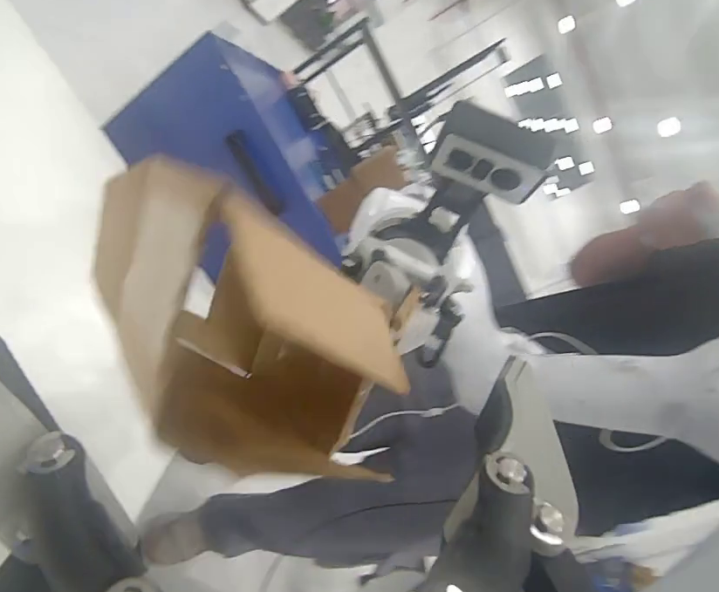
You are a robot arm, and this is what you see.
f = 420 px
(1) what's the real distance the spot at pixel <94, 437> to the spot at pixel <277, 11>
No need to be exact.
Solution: approx 6.6 metres
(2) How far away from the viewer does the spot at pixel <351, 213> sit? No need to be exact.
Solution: Close to 0.8 metres.
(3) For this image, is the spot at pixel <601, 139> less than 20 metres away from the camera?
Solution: Yes.
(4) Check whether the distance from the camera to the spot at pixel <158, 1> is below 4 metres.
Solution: Yes.
